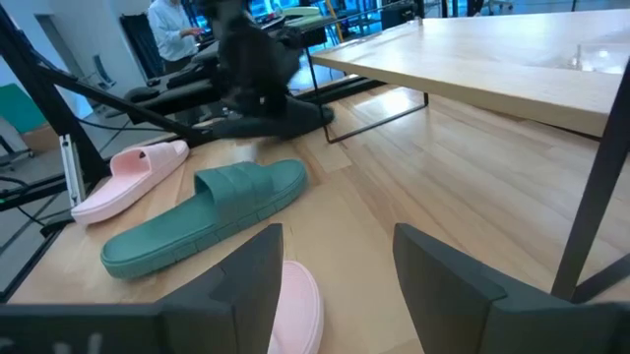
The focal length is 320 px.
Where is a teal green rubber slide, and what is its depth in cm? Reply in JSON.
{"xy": [246, 190], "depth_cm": 37.6}
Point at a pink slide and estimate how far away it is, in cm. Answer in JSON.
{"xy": [143, 165], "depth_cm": 58.7}
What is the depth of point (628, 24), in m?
0.262
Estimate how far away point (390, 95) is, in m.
0.675
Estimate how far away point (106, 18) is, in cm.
447.2
